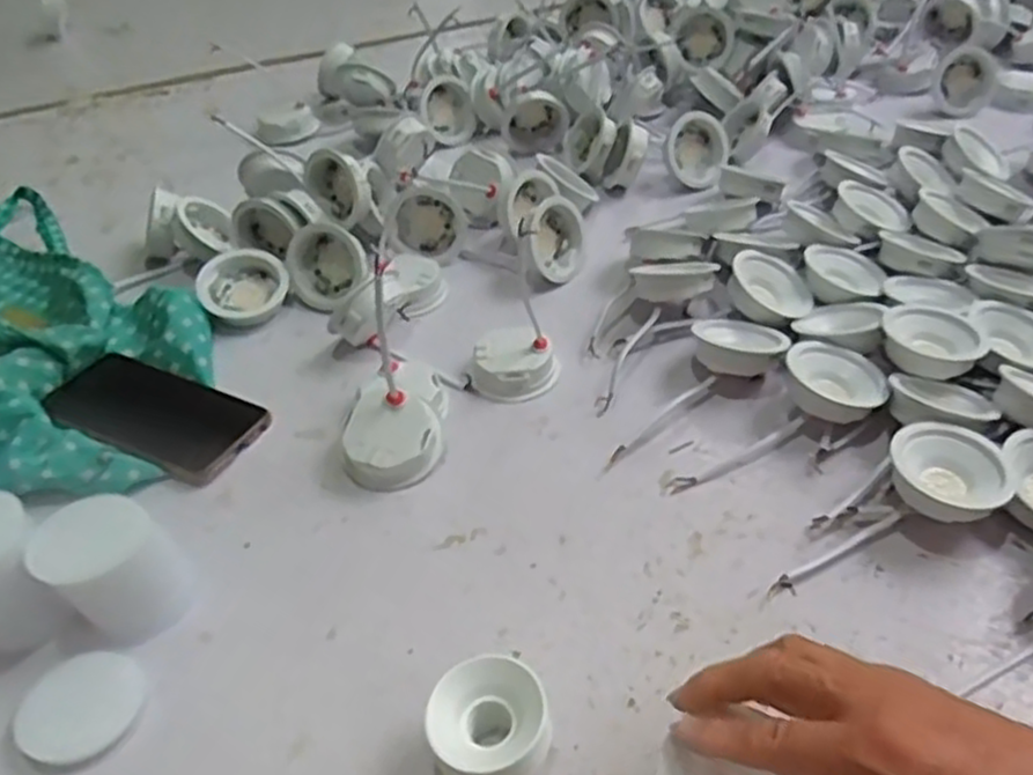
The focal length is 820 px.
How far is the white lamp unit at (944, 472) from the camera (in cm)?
51.4
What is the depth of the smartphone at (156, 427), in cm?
60.4
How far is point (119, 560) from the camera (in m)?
0.440
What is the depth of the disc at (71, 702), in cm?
44.0
